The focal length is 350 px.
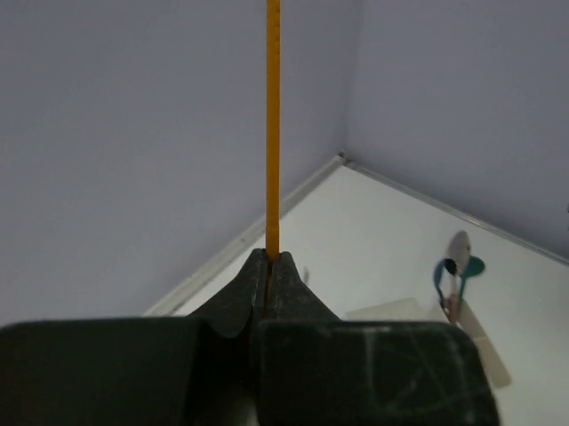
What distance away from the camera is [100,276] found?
0.525 meters

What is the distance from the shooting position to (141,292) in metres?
0.615

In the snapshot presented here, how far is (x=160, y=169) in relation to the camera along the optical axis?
20.41 inches

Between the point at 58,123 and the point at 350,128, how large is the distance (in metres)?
0.712

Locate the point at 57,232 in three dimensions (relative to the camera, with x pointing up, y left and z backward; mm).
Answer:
(-18, 291, -436)

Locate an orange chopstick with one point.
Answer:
(273,124)

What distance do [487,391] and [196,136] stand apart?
55.4 centimetres

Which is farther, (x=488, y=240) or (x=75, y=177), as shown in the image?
(x=488, y=240)

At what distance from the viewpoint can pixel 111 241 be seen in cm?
51.1

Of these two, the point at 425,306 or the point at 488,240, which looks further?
the point at 488,240

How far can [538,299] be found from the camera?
64.2 cm

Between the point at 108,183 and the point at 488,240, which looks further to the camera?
the point at 488,240

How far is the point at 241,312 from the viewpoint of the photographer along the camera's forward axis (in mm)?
83

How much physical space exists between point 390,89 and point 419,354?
2.802 ft

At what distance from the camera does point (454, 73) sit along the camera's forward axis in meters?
0.688

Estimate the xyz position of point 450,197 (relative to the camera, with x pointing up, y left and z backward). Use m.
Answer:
(0.050, -0.401, -0.851)

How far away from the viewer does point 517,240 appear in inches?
29.56

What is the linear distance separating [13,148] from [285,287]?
15.43 inches
